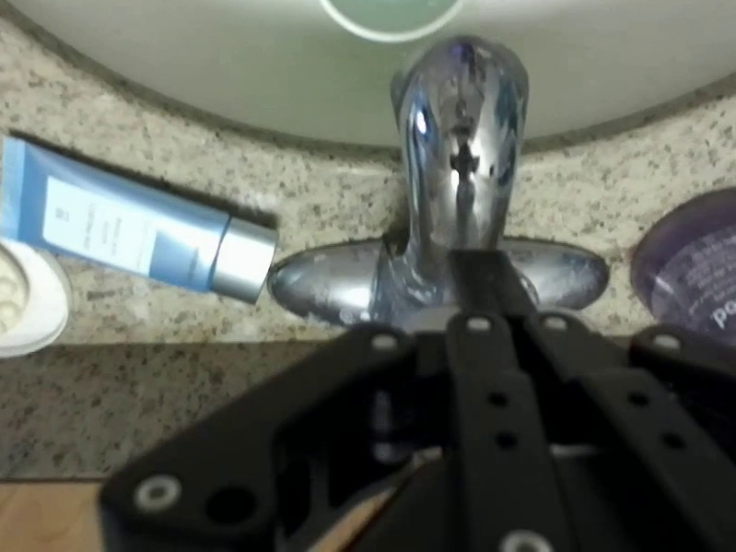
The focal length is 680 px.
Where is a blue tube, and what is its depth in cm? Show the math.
Location: (126, 221)
Opposite edges: (0, 183), (265, 278)
Apparent span = √((265 - 0)² + (278 - 183)²) = 282 px
Physical span ≈ 11.9 cm
Distance from the camera = focal length · physical span / apparent span = 680 · 11.9 / 282 = 28.7 cm
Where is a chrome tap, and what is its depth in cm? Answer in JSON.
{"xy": [462, 146], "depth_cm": 20.1}
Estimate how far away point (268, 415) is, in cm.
10.1
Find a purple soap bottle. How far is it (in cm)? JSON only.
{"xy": [734, 276], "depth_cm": 26.8}
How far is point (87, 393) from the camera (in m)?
0.329
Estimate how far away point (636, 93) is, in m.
0.300
